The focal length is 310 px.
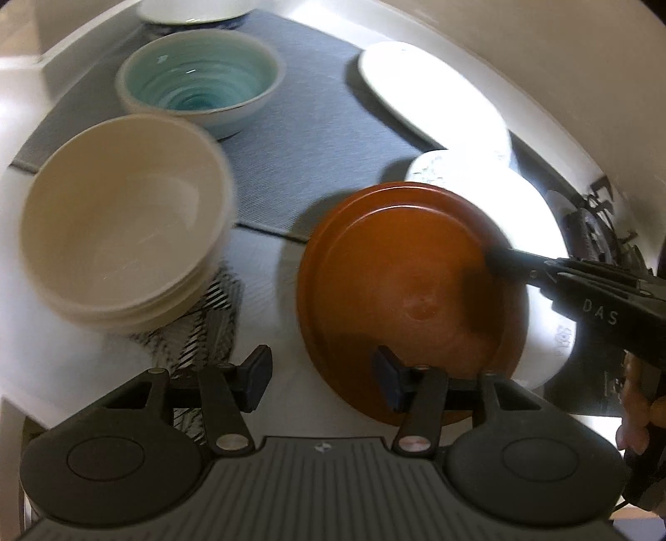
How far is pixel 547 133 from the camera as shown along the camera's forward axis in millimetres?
422

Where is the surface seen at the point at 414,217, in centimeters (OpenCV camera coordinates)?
(5.6, -3.8, 18.8)

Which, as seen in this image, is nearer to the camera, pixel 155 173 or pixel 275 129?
pixel 155 173

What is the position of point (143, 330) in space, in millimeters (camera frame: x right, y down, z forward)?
(-93, 27, 133)

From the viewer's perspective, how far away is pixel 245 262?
0.183 meters

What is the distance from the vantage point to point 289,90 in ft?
0.805

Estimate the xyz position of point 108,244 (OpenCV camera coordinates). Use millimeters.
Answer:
(-132, -19, 150)

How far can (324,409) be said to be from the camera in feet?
0.544

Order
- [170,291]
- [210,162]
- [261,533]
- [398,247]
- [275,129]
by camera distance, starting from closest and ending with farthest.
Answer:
[261,533] → [170,291] → [210,162] → [398,247] → [275,129]

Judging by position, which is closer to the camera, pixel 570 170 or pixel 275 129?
pixel 275 129

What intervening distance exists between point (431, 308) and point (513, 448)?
0.130m

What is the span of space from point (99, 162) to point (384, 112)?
10.22 inches

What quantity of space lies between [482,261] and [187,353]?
0.190 metres

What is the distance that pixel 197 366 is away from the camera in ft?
0.490

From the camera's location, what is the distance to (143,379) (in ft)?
0.266

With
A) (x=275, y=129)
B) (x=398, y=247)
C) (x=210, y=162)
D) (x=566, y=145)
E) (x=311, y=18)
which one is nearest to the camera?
(x=210, y=162)

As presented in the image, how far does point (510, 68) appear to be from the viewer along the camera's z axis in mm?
362

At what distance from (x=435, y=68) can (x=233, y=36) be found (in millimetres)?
279

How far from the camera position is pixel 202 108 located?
8.14 inches

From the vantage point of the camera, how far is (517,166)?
34.7 centimetres

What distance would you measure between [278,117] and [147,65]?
0.122 meters

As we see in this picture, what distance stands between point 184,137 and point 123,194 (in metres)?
0.056
